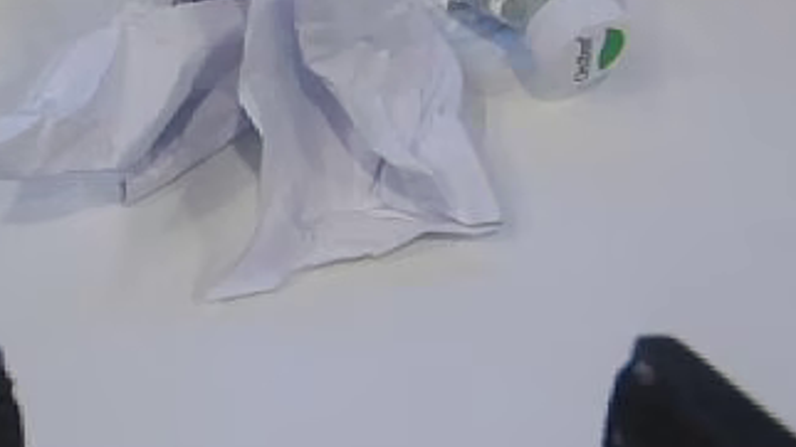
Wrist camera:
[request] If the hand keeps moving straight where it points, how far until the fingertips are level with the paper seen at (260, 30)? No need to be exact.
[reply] 239 millimetres
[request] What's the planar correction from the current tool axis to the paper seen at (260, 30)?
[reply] left 9 millimetres, then down 51 millimetres
